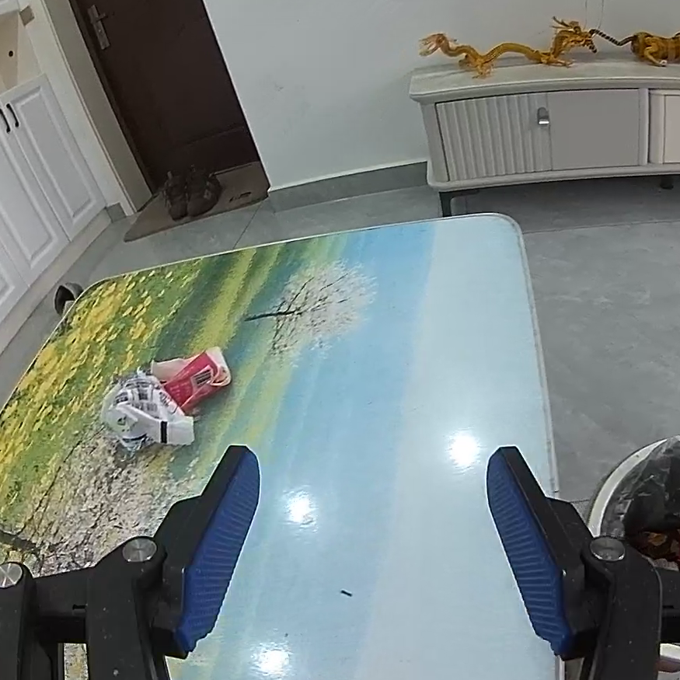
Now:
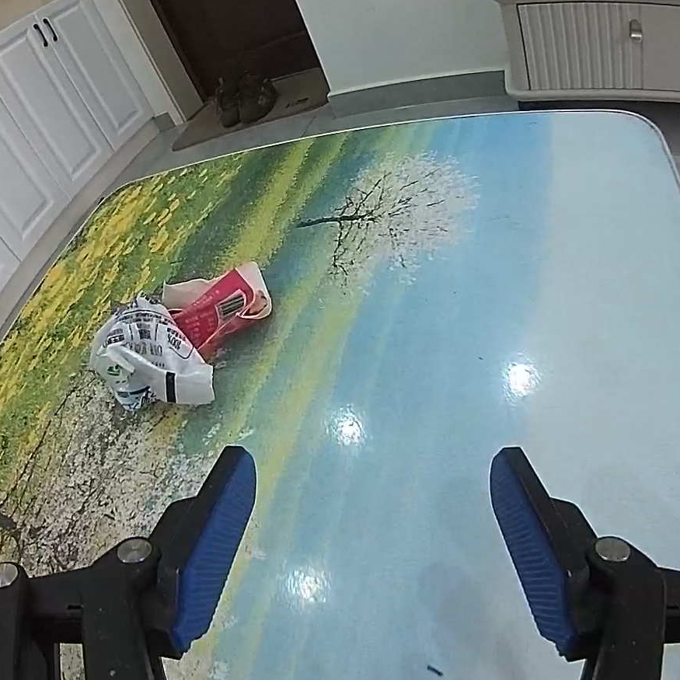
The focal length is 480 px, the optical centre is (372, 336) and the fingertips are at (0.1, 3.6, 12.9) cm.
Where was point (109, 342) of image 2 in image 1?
[117, 402]
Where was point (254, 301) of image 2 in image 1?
[218, 373]
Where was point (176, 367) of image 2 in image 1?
[166, 418]
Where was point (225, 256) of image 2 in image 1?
[193, 343]
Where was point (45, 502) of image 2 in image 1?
[61, 524]
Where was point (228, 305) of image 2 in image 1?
[200, 377]
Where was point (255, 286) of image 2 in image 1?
[218, 363]
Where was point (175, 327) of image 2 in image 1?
[164, 392]
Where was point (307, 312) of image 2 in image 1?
[255, 380]
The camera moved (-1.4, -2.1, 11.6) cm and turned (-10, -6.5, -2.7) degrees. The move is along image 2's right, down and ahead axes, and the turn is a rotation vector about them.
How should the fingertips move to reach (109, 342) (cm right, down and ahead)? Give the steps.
Same point in image 1: (117, 402)
Lens distortion: too large to triangulate
Depth ≈ 23.1 cm
Right of the camera ≈ -14.2 cm
Down from the camera ≈ 0.3 cm
Offset = (right, down, depth) - fingertips = (-14.2, 0.3, 23.1) - (0.1, 3.6, 12.9) = (-14.3, -3.3, 10.2) cm
Between the fingers? no
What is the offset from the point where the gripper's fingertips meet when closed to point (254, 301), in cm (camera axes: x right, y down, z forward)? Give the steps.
Same point in image 1: (218, 373)
Lens distortion: too large to triangulate
Depth ≈ 26.2 cm
Right of the camera ≈ -6.6 cm
Down from the camera ≈ -2.0 cm
Offset = (right, down, depth) - fingertips = (-6.6, -2.0, 26.2) - (0.1, 3.6, 12.9) = (-6.7, -5.6, 13.3) cm
Between the fingers? no
